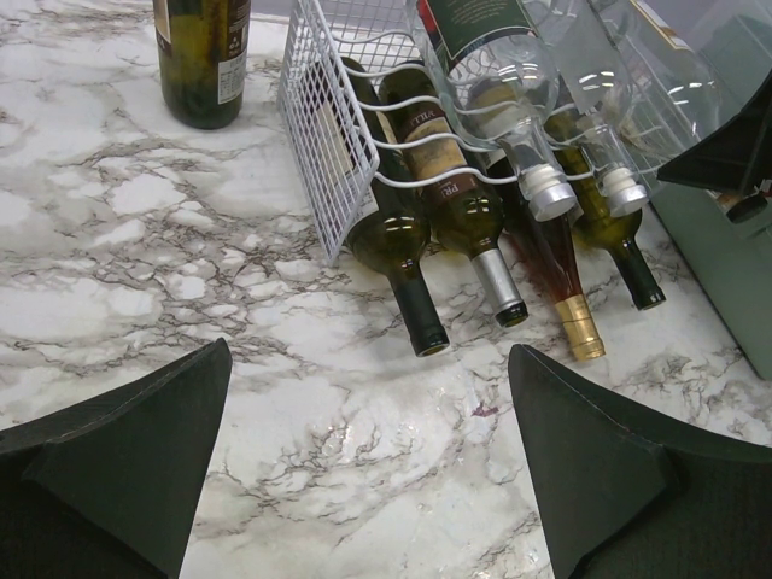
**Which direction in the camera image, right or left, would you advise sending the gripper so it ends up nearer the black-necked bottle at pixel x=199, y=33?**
Left.

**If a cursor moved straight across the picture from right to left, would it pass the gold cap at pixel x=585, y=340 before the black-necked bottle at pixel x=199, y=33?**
Yes.

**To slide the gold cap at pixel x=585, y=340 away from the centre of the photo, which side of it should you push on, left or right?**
Left.

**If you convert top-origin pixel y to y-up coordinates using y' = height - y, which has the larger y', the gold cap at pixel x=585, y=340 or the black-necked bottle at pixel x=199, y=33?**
The black-necked bottle.

